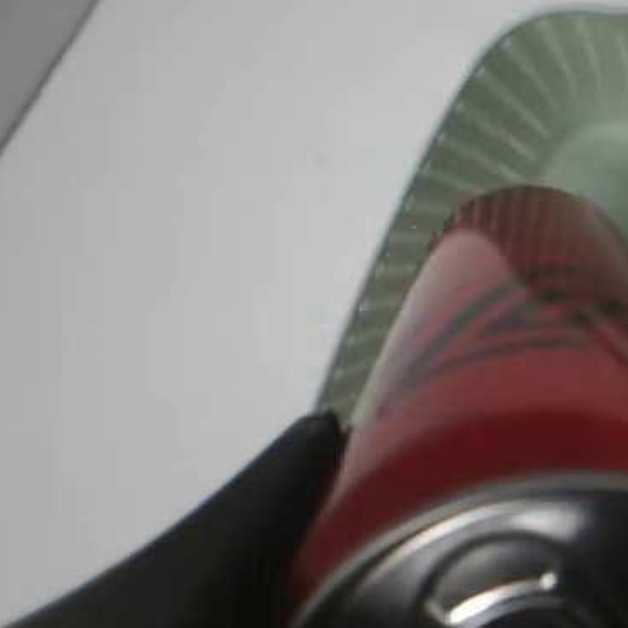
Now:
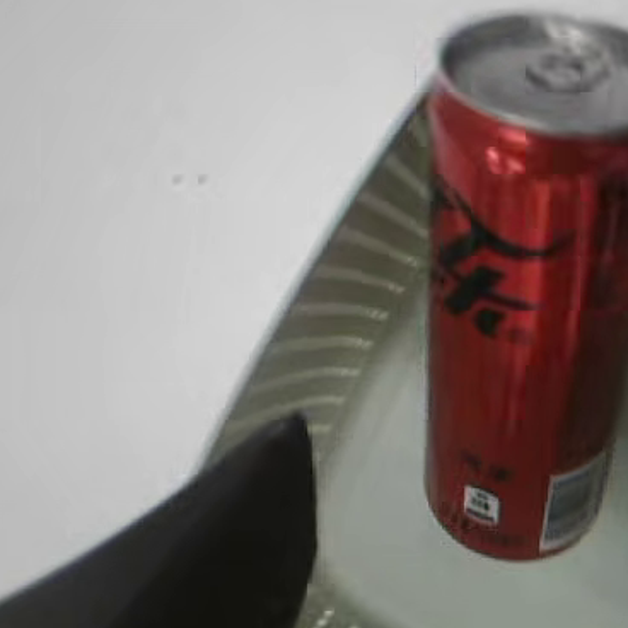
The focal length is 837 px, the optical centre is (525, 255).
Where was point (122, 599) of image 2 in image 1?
on the gripper
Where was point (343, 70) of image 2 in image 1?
[433, 59]
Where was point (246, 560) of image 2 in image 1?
on the gripper
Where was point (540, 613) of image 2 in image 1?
out of view
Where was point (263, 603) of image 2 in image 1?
on the gripper
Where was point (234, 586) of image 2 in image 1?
on the gripper
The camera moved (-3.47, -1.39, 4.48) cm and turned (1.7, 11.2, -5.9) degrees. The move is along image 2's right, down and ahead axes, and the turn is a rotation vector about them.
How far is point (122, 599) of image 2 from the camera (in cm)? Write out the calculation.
Match in image 1: it moves with the camera, so can't triangulate
Estimated depth ≈ 7.4 cm
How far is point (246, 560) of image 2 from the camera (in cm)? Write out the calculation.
Match in image 1: it moves with the camera, so can't triangulate
Estimated depth ≈ 9.5 cm
